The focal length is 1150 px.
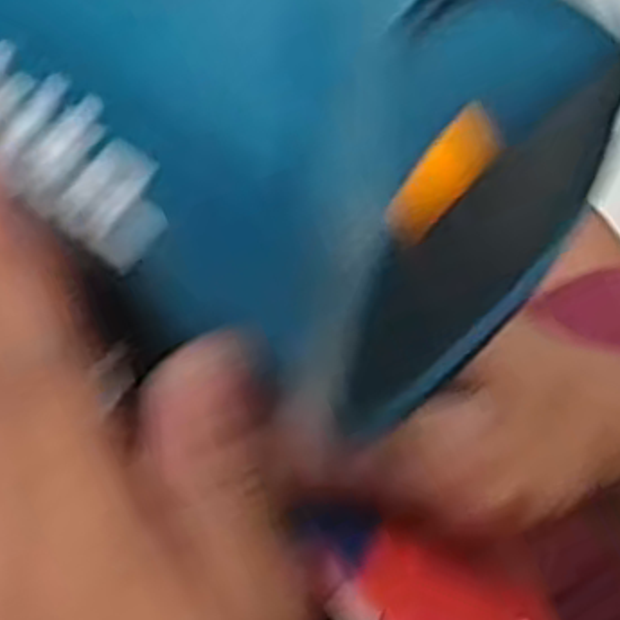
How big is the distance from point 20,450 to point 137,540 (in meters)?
0.03

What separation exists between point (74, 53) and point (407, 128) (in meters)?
0.06

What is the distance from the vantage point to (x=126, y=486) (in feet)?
0.69

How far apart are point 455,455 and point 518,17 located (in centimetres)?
11.3

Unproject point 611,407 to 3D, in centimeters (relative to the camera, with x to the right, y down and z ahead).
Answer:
(7.5, 2.4, 28.3)

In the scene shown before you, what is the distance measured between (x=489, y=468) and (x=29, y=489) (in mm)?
101

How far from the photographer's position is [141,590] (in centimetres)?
21.4

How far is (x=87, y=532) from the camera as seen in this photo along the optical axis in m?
0.21

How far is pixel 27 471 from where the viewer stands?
21.2cm

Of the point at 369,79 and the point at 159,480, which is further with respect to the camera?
the point at 159,480

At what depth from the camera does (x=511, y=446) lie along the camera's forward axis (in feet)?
0.85

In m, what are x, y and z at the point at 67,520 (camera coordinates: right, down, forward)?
(-0.044, 0.038, 0.212)

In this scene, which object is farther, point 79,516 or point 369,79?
point 79,516

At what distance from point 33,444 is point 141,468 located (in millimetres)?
20

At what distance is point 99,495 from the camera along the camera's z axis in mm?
210

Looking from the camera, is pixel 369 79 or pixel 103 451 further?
pixel 103 451

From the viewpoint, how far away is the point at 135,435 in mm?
210

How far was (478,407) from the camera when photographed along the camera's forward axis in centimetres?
25.6

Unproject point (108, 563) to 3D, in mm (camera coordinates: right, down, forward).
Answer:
(-36, 46, 212)

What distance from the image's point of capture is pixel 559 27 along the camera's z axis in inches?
6.90

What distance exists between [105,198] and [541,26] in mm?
71
